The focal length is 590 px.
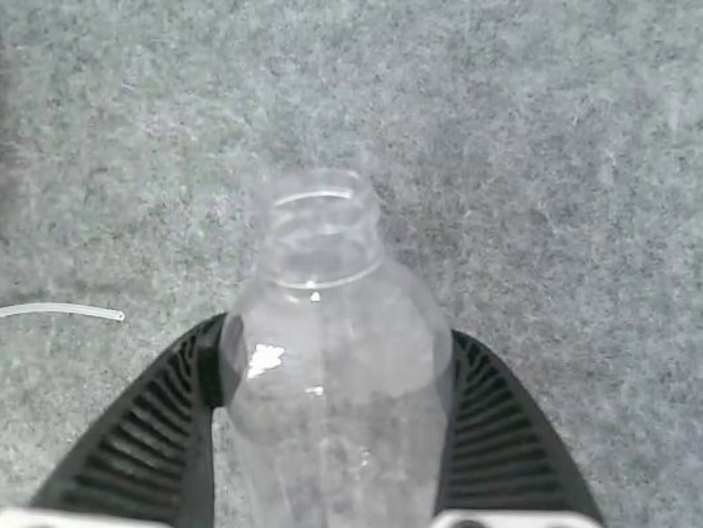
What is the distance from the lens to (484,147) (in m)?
0.222

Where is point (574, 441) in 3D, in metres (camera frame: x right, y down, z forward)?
(0.075, 0.060, 0.204)

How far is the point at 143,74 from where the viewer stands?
23.1cm

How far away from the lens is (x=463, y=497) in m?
0.088

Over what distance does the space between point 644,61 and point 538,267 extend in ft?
0.301

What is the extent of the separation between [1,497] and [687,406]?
0.237 meters

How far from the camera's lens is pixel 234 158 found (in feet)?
0.734

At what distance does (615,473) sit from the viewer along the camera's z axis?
201 millimetres

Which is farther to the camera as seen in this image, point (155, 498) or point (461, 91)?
point (461, 91)

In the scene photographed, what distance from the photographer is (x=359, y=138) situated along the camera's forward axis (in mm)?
224

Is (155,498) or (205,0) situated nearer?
(155,498)

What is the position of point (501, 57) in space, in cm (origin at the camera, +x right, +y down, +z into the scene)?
(5.8, -8.0, 22.8)

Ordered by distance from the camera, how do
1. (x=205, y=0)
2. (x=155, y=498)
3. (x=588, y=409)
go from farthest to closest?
1. (x=205, y=0)
2. (x=588, y=409)
3. (x=155, y=498)

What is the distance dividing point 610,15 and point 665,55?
26 mm

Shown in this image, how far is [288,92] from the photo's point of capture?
228mm

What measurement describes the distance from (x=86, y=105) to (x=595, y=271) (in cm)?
20.2

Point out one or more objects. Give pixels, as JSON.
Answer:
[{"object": "clear open-necked bottle", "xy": [318, 231]}]

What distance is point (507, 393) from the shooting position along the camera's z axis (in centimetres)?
10.9
